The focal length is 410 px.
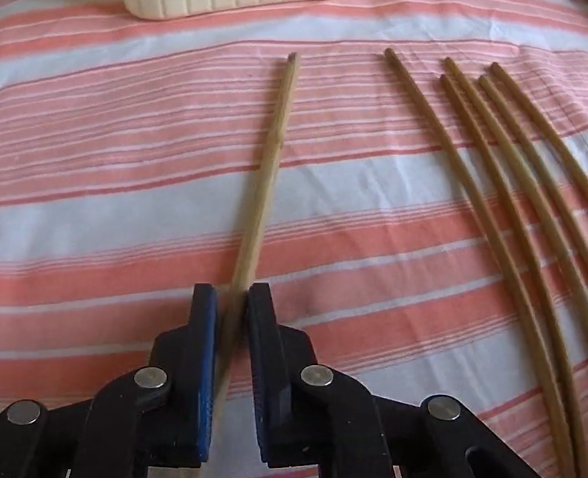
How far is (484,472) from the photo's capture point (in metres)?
0.059

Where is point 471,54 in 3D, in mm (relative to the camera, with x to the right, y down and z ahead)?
(113, -107, 218)

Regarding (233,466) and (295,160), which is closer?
(233,466)

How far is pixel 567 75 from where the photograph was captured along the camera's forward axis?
0.227m

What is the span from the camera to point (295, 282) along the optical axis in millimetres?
136

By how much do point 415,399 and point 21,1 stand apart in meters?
0.337

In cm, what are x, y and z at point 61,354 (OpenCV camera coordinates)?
(-7.2, 3.9, 11.4)

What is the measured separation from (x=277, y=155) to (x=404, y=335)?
8.3cm

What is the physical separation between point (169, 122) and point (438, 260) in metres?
0.123

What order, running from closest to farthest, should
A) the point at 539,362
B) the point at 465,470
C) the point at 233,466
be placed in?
the point at 465,470 → the point at 233,466 → the point at 539,362

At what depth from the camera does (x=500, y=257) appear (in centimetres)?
14.9

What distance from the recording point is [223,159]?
158 mm

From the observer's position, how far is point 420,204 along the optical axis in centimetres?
15.8

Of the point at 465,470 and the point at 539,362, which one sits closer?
the point at 465,470

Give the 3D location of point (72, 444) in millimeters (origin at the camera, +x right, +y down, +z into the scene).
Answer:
(-38, 39, 61)

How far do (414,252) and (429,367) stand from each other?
0.138 feet

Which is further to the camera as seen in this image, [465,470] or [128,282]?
[128,282]

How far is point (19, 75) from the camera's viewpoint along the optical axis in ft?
0.573

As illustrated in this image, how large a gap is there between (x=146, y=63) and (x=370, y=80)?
0.114m

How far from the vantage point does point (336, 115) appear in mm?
177

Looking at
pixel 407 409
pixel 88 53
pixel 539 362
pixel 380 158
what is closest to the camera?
pixel 407 409

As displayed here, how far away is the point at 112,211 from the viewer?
0.142m

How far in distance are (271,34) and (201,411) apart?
0.642 feet
